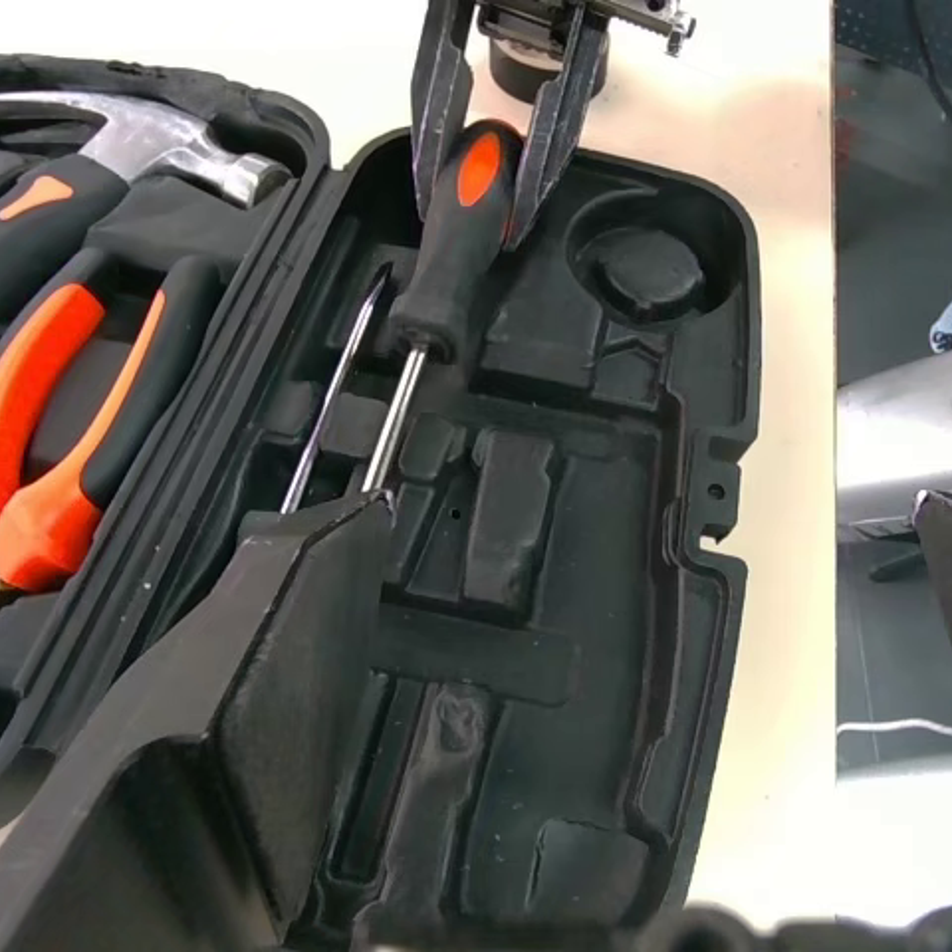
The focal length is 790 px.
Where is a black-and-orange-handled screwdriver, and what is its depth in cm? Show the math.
Position in the image: (469, 213)
Edge pixels: (399, 296), (468, 316)
Size in the image = sqrt((468 - 399)^2 + (316 - 296)^2) = 72 px
Actual size: about 2.0 cm
Depth = focal length * actual size / size in the image = 790 * 2.0 / 72 = 21.9 cm
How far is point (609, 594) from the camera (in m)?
0.217
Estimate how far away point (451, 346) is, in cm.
22.2
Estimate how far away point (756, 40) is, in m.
0.367
